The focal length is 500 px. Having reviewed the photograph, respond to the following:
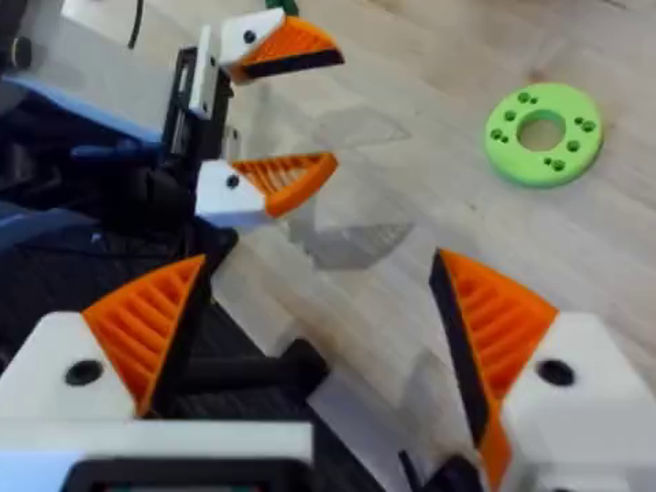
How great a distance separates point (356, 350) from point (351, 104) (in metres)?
0.251

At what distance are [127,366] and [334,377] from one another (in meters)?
0.352

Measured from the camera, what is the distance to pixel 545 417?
0.112 m

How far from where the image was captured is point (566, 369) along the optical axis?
0.411 ft

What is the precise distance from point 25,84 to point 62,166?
0.070 metres

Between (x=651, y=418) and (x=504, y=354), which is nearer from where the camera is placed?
(x=651, y=418)

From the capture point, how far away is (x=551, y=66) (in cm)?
45.0

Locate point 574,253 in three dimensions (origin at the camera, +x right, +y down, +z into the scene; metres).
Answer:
(0.198, 0.006, 0.413)

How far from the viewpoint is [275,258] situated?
1.708 feet

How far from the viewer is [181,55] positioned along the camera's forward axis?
0.370 meters

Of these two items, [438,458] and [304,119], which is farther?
[304,119]

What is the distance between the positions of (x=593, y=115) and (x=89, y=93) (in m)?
0.379

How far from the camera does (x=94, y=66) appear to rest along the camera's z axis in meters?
0.321

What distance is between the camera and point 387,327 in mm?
460

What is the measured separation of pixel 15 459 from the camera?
10.8 cm

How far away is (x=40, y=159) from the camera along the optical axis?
1.114 ft

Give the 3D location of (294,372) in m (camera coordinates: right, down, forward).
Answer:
(-0.030, 0.112, 0.445)

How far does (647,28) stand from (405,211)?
248 mm

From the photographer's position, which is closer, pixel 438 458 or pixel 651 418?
pixel 651 418

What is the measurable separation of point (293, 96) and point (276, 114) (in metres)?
0.027

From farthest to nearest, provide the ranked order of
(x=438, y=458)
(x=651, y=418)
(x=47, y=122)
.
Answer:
(x=438, y=458) → (x=47, y=122) → (x=651, y=418)

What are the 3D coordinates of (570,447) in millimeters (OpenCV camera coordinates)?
(50, 41, 105)

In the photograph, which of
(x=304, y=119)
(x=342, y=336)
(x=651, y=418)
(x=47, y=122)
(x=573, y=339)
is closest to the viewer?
(x=651, y=418)
